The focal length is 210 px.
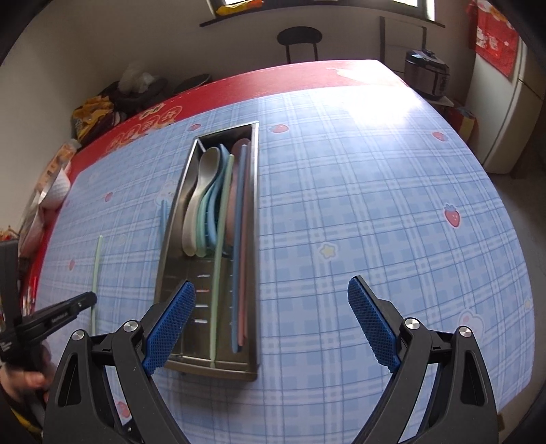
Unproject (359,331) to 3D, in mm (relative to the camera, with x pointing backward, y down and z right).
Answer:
(-151, 88, 76)

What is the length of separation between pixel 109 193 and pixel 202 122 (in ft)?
0.794

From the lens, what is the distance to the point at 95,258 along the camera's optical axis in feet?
0.844

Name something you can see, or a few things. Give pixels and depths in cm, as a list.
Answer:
- tray (253, 239): 16.9 cm

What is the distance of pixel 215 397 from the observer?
5.61 inches

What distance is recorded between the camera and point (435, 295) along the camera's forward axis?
144mm

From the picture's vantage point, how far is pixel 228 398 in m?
0.141

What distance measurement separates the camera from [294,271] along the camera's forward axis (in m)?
0.190

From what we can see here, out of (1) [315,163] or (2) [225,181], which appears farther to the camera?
(1) [315,163]

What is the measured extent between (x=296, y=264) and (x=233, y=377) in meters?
0.114

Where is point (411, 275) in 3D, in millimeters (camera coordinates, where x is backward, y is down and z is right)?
(-161, 46, 133)

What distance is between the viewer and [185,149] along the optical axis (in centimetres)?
33.0

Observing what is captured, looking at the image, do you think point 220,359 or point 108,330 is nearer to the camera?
point 220,359

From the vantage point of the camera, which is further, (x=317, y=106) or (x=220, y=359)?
(x=317, y=106)

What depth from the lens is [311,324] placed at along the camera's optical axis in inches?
6.44

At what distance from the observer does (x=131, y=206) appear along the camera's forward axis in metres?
0.292

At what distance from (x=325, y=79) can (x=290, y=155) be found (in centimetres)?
27.4

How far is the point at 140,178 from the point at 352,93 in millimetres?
430
